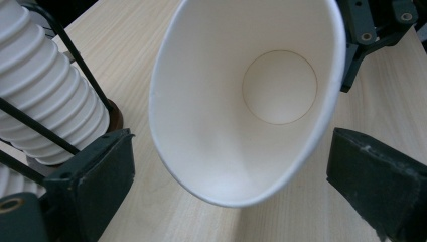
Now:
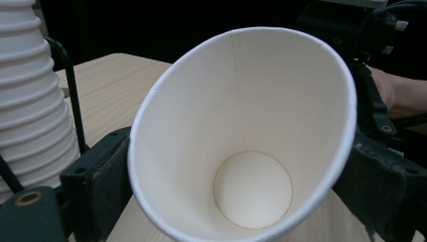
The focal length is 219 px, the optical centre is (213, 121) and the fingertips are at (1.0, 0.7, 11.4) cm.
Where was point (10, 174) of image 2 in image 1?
[58, 139]
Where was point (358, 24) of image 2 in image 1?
out of view
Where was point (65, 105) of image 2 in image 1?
[75, 69]
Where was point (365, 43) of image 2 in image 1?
out of view
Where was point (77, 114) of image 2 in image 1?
[88, 75]
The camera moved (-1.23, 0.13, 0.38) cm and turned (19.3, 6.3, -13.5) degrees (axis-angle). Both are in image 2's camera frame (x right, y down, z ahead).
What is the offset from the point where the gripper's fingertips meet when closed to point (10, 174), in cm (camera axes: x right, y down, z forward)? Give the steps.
Match in image 1: (58, 139)
Lens distortion: small
With the camera's turn undone = (58, 139) rotated by (-19.3, -6.3, 13.5) degrees = (-2, 176)
Shift in x = -2 - 10 = -12 px
Pixels from centre = -2 - 213 = -215 px
Depth = (focal length · move right - pixels from centre · move ahead) / shift = (219 · (-1.23) - (-215) · 0.38) / (-12) = (-269.37 - (-81.7)) / (-12) = -187.67 / (-12) = 15.6 cm
Right of the camera = (x - centre x) · depth / focal length = (10 - 213) · 15.6 / 219 = -14.5 cm
Down from the camera = (y - centre y) · depth / focal length = (174 - 121) · 15.6 / 219 = 3.8 cm
Offset = (right, down, depth) - fingertips = (-14.5, 3.8, 15.6) - (1.0, 0.7, 11.4) = (-15.5, 3.1, 4.2) cm
Between the fingers? no
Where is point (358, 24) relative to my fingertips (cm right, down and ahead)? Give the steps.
Match in image 1: out of view, so can't triangulate
Depth ≈ 14.2 cm
Right of the camera = (x - centre x) · depth / focal length = (358 - 213) · 14.2 / 219 = 9.4 cm
Down from the camera = (y - centre y) · depth / focal length = (24 - 121) · 14.2 / 219 = -6.3 cm
Offset = (right, down, depth) - fingertips = (9.4, -6.3, 14.2) - (1.0, 0.7, 11.4) = (8.4, -7.0, 2.8) cm
Between the fingers? no
